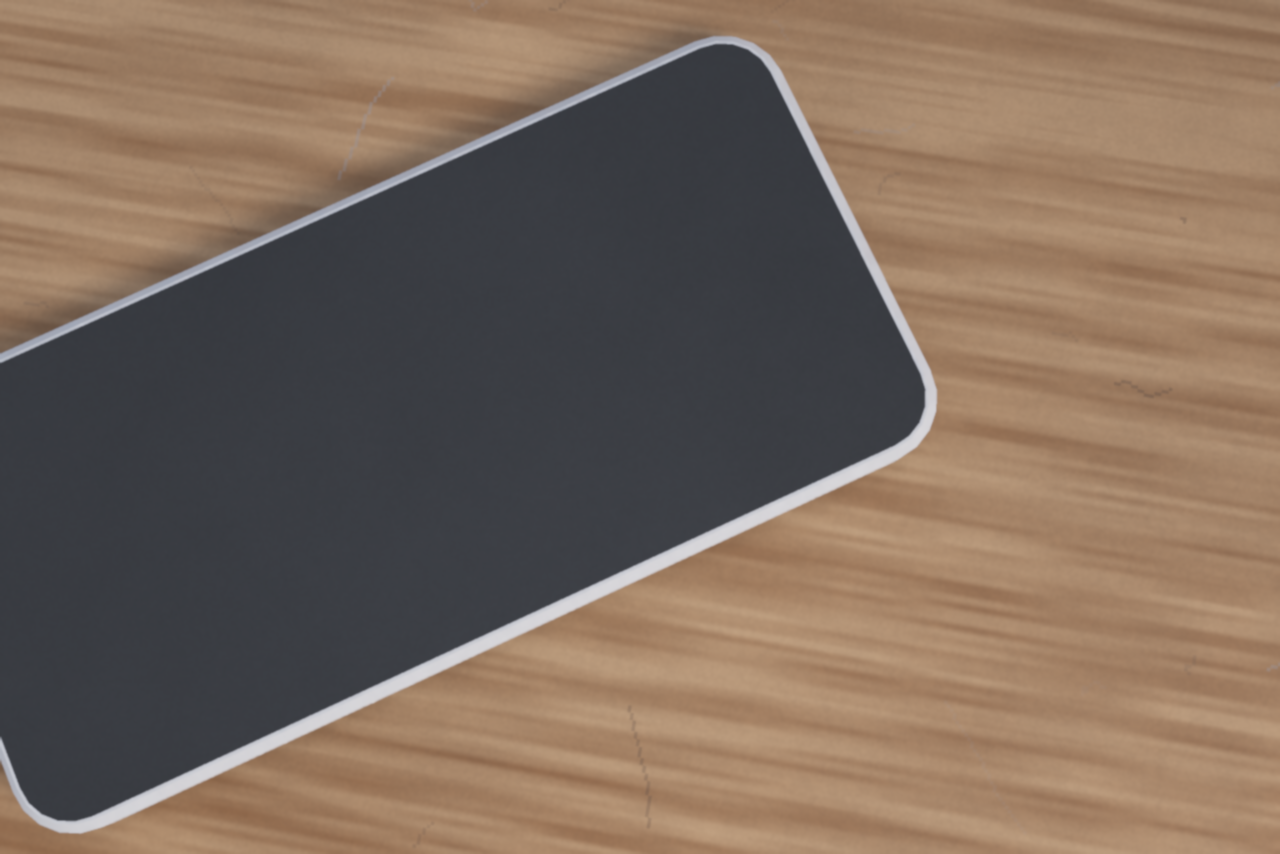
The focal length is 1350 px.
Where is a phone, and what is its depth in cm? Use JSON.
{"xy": [430, 426], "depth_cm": 21.4}
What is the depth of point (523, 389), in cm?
21.4
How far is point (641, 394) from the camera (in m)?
0.21
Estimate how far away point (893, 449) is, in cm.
21.1
